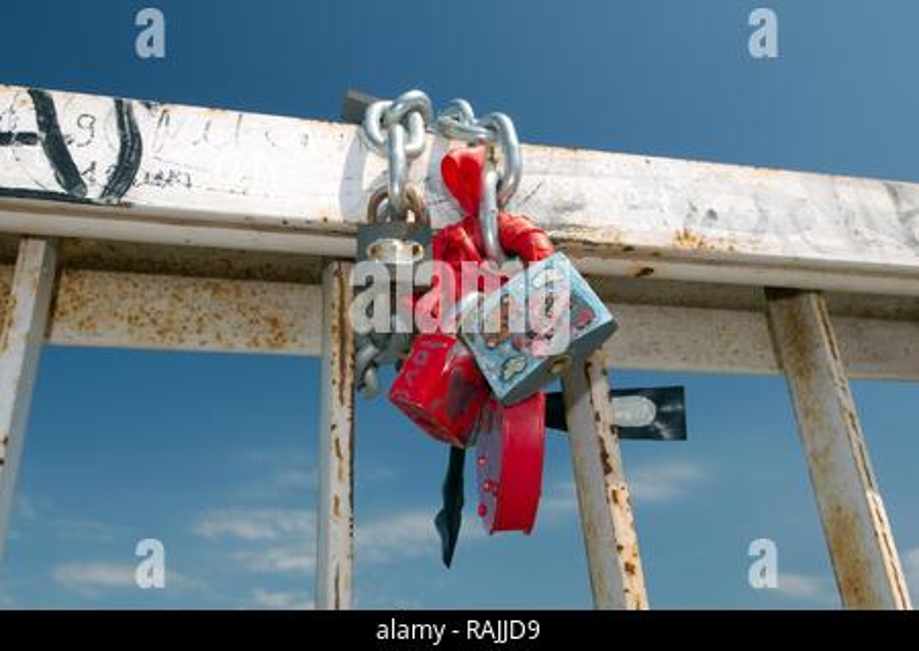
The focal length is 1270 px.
i wonder if the padlock at [536, 327] is wider than 3 centimetres Yes
What distance separates the padlock at [536, 327] from the vertical metal post at [337, 445]? Roughly is fine. Don't use digits. Twelve centimetres
Before the grasp: does the silver padlock at [397, 239] fit within a 2 centimetres grip aperture? No
